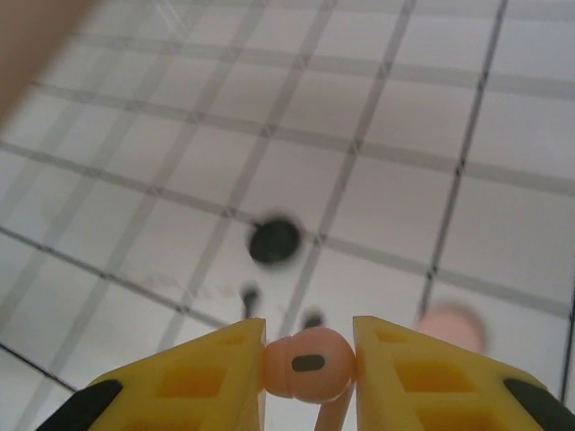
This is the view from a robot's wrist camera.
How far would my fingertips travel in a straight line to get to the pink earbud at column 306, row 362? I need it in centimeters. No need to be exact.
The pink earbud at column 306, row 362 is 1 centimeter away.
